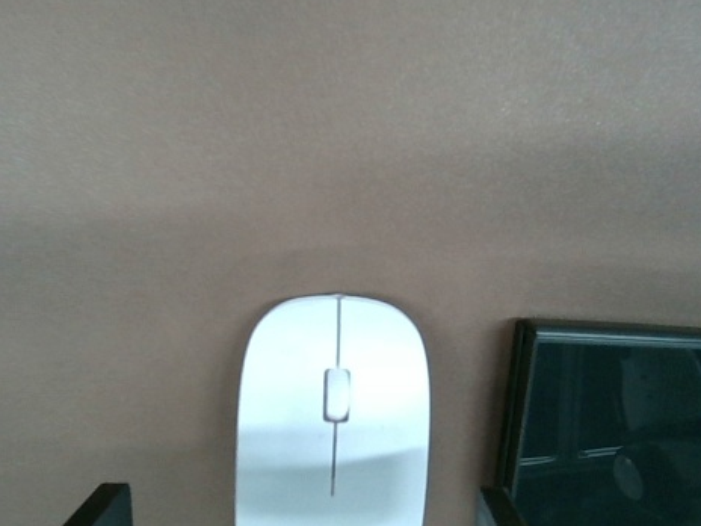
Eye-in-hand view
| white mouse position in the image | [333, 457] |
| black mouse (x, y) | Can't see any black mouse |
